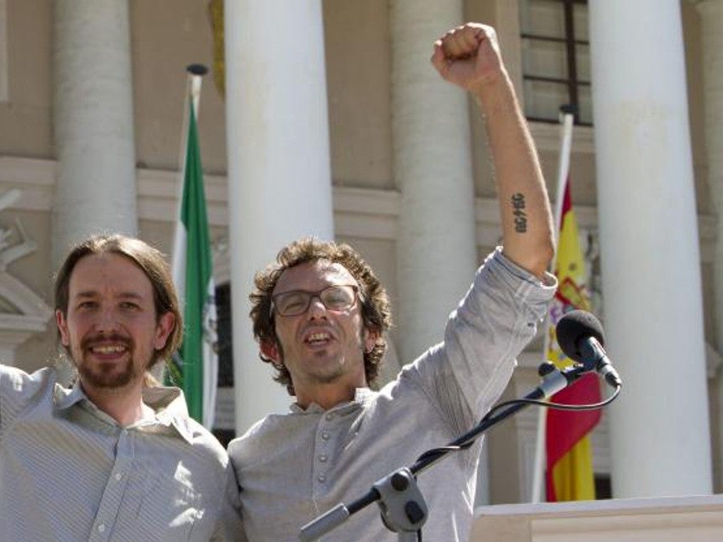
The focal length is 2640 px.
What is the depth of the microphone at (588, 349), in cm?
485.5
